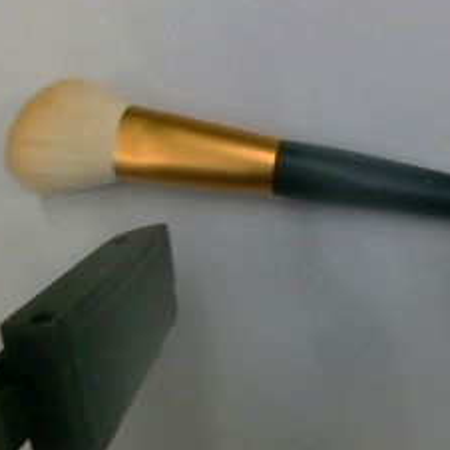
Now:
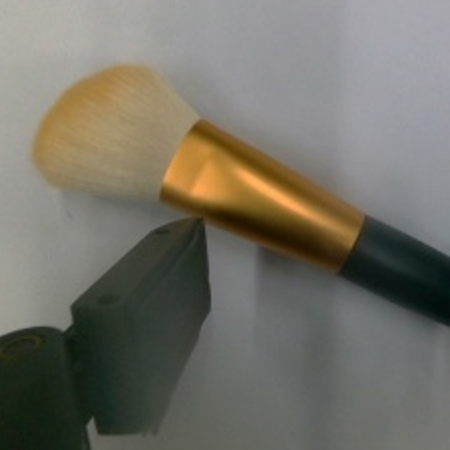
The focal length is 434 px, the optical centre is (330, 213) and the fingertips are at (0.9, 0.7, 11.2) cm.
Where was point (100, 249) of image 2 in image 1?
[80, 242]
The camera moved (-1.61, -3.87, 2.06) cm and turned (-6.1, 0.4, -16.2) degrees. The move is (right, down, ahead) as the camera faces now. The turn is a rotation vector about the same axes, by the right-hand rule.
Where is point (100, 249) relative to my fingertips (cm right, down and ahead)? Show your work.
Same point in image 1: (80, 242)
Lens distortion: small
Without the rotation = (80, 242) rotated by (6.1, -0.4, 16.2) degrees = (83, 124)
Parallax in y = 124 − 249 = -125 px
Pixels from centre = 124 − 213 = -89 px
Depth = (focal length × move down − pixels from centre × move ahead) / parallax = (434 × (-3.87) − (-89) × 2.06) / (-125) = (-1679.58 − (-183.34)) / (-125) = -1496.24 / (-125) = 12.0 cm
Right of the camera = (x − centre x) × depth / focal length = (100 − 330) × 12.0 / 434 = -6.4 cm
Down from the camera = (y − centre y) × depth / focal length = (249 − 213) × 12.0 / 434 = 1.0 cm
From the fingertips = (right, down, depth) − fingertips = (-6.4, 1.0, 12.0) − (0.9, 0.7, 11.2) = (-7.3, 0.3, 0.8) cm
Between the fingers? no
